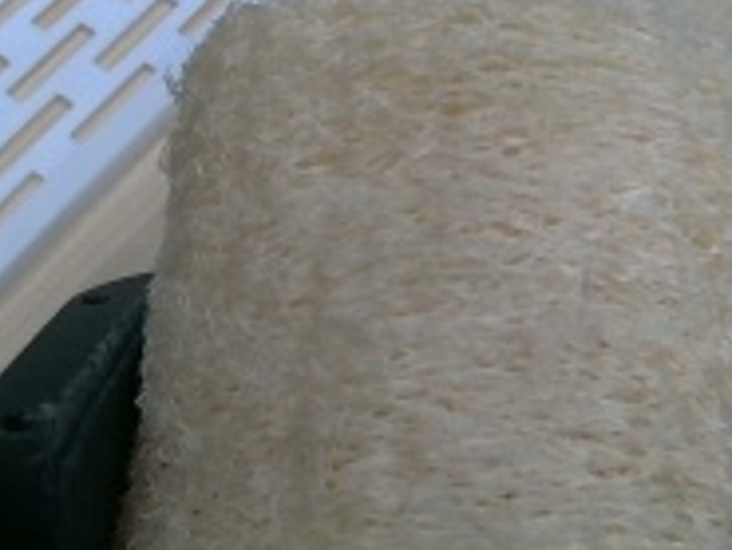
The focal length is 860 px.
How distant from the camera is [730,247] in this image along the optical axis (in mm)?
59

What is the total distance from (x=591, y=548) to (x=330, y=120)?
1.27 inches

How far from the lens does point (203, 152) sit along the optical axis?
6.3cm

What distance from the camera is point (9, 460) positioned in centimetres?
6.4

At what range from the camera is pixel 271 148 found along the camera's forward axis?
0.060m

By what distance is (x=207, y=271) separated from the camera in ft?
0.198

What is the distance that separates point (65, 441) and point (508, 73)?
0.043 meters

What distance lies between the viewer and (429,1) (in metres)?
0.060

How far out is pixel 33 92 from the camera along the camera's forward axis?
0.173m

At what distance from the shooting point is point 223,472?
55mm

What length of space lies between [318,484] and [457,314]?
13mm

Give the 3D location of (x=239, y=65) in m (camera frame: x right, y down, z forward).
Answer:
(-0.009, -0.015, 0.063)

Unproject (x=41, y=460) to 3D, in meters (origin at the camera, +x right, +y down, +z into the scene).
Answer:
(-0.024, 0.014, 0.064)

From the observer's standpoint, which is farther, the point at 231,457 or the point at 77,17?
the point at 77,17

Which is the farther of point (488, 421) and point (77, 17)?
point (77, 17)

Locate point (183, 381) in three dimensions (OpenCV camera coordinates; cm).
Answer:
(-1.3, 0.7, 6.0)

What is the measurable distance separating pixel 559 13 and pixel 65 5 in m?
0.151

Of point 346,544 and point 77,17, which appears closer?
point 346,544

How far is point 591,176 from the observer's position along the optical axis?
0.056 metres

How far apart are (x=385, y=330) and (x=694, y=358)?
0.020 meters
